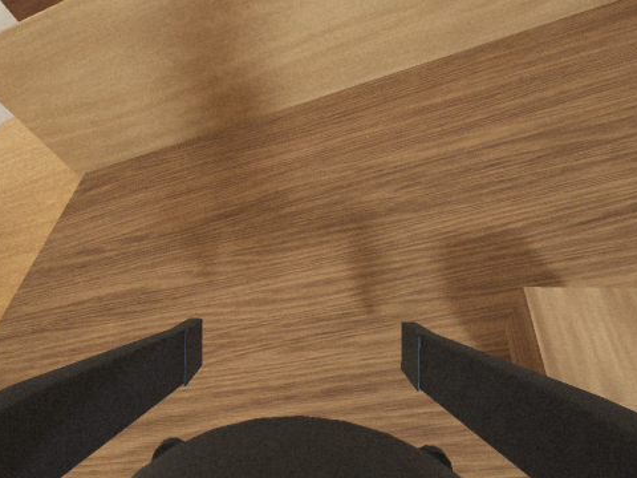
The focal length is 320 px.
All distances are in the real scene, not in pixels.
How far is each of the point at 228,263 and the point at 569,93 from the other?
0.31 meters

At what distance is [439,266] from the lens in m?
0.21

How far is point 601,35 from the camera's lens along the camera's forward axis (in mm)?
319

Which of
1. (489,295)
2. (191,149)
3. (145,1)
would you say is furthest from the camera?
(191,149)

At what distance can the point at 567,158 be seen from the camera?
0.797ft

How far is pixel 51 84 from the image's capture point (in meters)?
0.34

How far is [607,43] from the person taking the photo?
1.016 ft

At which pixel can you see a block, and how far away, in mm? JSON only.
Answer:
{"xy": [611, 349], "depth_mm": 129}

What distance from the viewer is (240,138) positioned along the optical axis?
374 mm

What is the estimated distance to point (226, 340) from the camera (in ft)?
0.71

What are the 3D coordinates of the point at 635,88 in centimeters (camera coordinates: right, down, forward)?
(24.0, -11.5, 26.8)

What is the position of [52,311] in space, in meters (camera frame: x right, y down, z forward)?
(-0.246, 0.067, 0.277)

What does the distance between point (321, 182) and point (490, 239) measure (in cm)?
14.0

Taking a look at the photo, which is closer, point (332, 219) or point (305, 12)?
point (332, 219)

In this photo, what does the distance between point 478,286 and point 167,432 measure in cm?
20.8

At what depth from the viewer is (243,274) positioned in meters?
0.25

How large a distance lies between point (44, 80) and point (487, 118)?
45.5 centimetres

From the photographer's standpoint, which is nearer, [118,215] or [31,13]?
[118,215]
